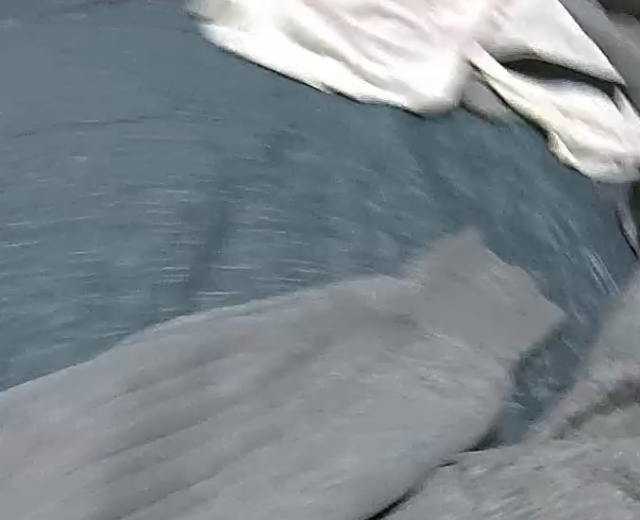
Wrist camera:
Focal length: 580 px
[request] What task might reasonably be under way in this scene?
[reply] Possibly handling or sorting clothes
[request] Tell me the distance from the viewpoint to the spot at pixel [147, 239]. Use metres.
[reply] 0.29 meters
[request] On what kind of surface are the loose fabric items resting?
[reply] A blue, fabric-covered surface
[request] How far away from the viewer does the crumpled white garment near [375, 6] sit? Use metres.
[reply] 0.46 meters
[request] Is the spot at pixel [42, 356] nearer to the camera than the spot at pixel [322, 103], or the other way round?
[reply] the spot at pixel [42, 356]
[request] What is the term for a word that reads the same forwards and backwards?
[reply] Such a word is called a palindrome.
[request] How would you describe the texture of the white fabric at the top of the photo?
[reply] The white fabric is soft and crumpled, with visible folds.
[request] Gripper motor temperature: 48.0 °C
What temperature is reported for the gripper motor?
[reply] 48.0 °C
